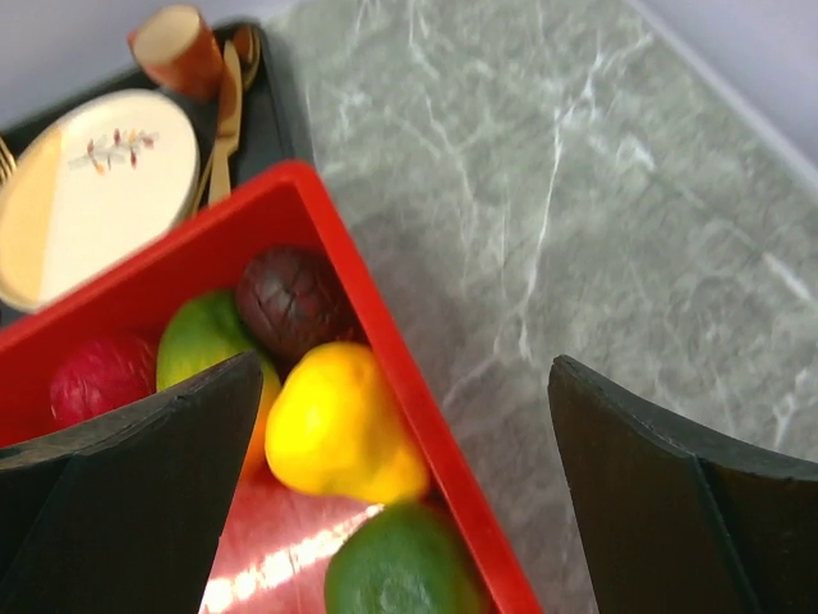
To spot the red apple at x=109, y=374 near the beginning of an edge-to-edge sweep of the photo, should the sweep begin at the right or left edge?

Left.

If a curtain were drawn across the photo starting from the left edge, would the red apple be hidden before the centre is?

Yes.

